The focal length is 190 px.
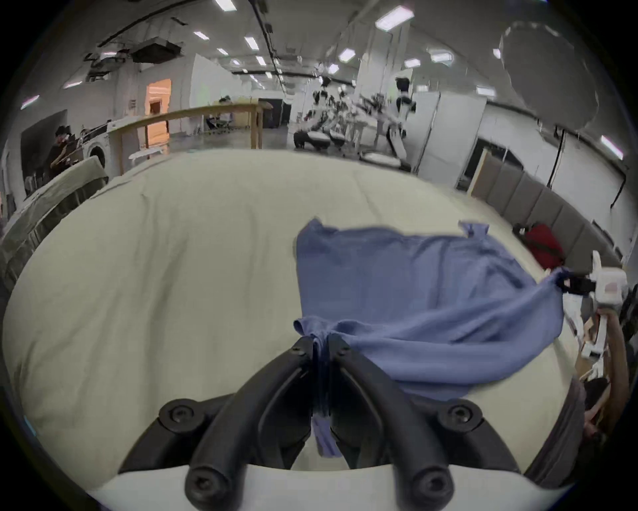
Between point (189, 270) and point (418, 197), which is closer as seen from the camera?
point (189, 270)

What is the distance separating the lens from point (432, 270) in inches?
9.76

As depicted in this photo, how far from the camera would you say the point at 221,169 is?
0.491 meters

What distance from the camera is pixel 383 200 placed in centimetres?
46.2

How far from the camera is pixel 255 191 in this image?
0.378m

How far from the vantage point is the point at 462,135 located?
5.939ft

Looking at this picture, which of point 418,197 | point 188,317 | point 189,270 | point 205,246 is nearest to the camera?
point 188,317

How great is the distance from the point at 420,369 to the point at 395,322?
0.188 ft

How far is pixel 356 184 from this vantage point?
531 millimetres

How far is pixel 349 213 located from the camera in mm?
361

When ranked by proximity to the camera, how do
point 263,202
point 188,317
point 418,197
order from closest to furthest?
point 188,317
point 263,202
point 418,197

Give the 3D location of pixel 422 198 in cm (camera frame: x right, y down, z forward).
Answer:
(36.2, -20.4, 58.3)

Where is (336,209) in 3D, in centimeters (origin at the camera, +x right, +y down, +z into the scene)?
(3.3, -9.1, 36.3)

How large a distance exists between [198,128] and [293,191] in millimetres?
6763

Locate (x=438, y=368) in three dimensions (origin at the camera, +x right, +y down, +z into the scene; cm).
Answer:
(10.2, 9.6, 12.2)

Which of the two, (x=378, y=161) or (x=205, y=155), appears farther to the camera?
(x=378, y=161)

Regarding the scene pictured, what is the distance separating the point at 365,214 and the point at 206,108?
1649 millimetres

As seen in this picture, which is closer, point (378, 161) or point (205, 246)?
point (205, 246)

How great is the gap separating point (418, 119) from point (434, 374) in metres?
4.054

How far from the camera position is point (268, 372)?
0.071 meters

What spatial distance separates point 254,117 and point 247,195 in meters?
1.428

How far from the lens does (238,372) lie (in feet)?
0.393

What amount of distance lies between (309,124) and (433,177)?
238.4 cm
